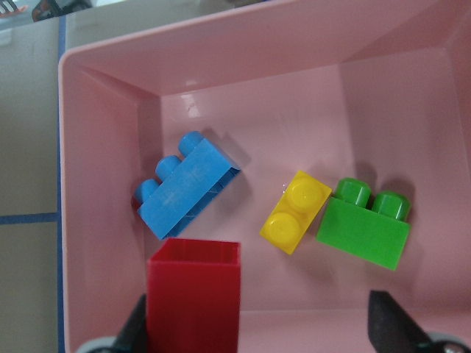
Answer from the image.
Relative to the jaws, the side-to-side position of the red block is 2.7 cm to the left.
To line the gripper up with the red block in its own frame, it must move 2.2 cm up.
